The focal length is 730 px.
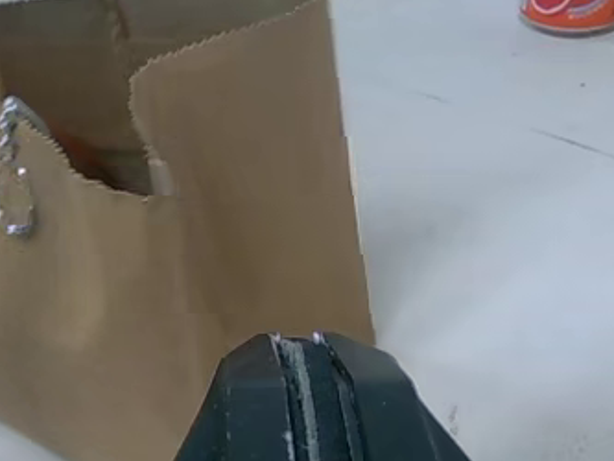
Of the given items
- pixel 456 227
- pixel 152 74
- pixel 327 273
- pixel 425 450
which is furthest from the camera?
pixel 456 227

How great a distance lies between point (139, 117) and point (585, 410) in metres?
0.177

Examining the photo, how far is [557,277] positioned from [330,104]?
0.460 ft

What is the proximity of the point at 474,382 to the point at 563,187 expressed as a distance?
0.124 m

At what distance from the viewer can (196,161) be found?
0.173 meters

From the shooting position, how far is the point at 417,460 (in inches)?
2.64

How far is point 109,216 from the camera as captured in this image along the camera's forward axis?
0.180 meters

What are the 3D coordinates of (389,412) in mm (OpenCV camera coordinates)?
(8, 18, 72)

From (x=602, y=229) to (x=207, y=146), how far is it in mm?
204

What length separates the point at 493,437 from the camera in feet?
0.790

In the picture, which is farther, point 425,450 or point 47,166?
point 47,166

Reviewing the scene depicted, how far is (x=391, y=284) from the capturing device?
29.9 cm

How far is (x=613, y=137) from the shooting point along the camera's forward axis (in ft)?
1.210

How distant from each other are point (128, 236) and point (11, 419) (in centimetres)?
11.9

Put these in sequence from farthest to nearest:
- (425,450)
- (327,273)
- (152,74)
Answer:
(327,273)
(152,74)
(425,450)

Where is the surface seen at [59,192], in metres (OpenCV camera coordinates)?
(-0.066, -0.010, 0.190)

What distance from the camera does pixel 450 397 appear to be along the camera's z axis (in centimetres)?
25.4

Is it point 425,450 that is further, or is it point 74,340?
point 74,340

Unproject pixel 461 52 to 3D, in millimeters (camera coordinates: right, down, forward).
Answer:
(89, -103, 446)

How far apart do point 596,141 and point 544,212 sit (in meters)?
0.063

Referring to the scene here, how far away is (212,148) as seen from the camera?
17.6cm

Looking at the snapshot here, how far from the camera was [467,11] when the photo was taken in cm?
48.9

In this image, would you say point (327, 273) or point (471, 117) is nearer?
point (327, 273)
